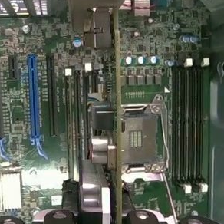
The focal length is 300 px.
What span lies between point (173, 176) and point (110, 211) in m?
0.264

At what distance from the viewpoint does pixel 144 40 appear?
13.68 inches

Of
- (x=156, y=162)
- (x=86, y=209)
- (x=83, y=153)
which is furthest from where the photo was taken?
(x=156, y=162)

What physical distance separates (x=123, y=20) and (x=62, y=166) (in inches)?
7.09

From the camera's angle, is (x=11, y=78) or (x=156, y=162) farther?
(x=156, y=162)

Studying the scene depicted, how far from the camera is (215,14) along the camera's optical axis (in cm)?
34.2

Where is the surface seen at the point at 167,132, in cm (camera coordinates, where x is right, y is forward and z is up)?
(6.5, 36.7, -2.4)

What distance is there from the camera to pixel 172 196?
0.379 m

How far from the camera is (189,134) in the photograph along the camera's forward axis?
0.371 meters

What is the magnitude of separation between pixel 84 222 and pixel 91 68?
23.2 centimetres

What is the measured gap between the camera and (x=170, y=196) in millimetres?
374

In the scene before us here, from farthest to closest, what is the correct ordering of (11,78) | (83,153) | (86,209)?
(83,153), (11,78), (86,209)

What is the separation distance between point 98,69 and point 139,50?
2.06 inches

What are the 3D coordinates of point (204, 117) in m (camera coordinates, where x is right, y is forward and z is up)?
(0.109, 0.373, -0.006)

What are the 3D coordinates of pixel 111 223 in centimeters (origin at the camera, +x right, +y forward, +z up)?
(0.0, 11.9, -4.3)

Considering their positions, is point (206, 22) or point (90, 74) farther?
point (206, 22)

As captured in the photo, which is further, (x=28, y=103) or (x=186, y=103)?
(x=186, y=103)

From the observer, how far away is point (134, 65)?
34.8 cm

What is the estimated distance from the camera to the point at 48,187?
34.8cm

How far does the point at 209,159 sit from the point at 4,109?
0.821 feet

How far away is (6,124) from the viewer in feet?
1.080

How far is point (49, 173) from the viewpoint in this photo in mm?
345

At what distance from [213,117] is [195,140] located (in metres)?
0.035
